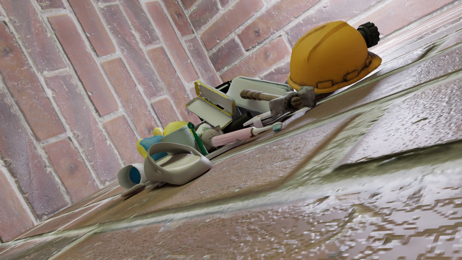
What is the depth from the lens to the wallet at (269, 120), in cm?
84.5
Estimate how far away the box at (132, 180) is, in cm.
97.3
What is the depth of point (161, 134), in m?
1.075
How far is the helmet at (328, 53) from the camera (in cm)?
86.6
